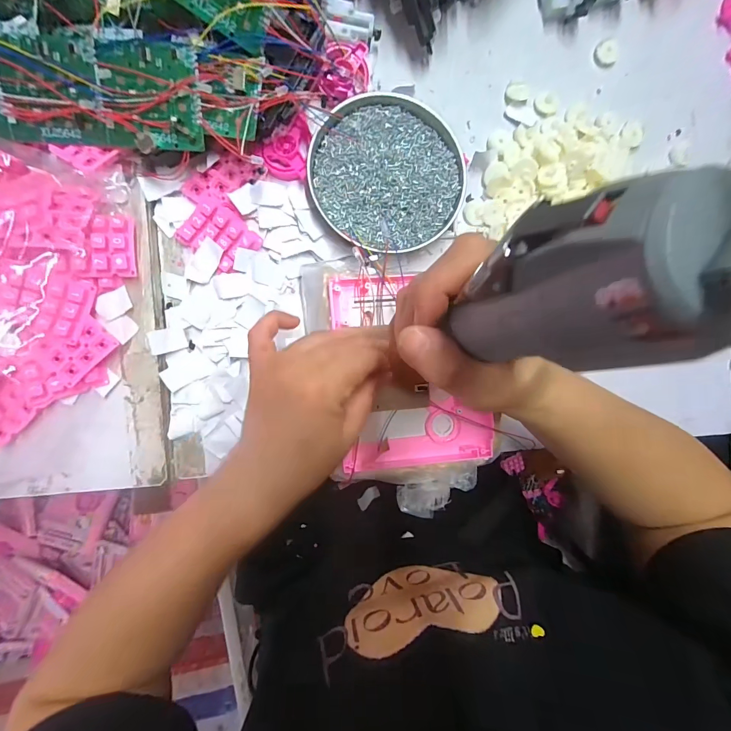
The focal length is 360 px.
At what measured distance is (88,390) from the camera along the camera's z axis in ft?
0.990

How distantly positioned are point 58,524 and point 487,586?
2.880 ft

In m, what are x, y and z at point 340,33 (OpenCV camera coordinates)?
(-0.021, -0.281, 0.301)

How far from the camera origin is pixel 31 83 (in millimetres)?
262

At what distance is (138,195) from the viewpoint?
0.977 feet

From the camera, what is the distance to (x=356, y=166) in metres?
0.322

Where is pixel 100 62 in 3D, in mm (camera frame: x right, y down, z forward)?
(-193, -220, 259)

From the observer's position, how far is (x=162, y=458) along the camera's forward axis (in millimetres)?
310

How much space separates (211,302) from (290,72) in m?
0.196

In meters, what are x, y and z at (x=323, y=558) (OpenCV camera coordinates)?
(-0.047, 0.217, 0.401)

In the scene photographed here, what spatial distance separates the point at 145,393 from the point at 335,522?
0.247 metres

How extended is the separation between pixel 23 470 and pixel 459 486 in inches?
15.08

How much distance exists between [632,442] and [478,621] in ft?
0.517

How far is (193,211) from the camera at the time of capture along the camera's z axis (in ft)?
1.010

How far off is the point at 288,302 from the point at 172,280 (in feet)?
0.336

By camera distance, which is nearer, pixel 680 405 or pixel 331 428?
pixel 331 428

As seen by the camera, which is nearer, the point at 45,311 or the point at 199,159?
the point at 45,311

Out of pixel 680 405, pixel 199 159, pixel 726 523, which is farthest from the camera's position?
pixel 680 405

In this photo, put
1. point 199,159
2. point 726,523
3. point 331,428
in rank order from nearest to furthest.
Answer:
point 331,428 < point 726,523 < point 199,159

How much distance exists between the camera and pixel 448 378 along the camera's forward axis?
0.154m

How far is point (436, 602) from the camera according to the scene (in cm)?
23.3

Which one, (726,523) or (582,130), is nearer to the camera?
(726,523)

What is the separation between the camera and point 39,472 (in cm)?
30.1
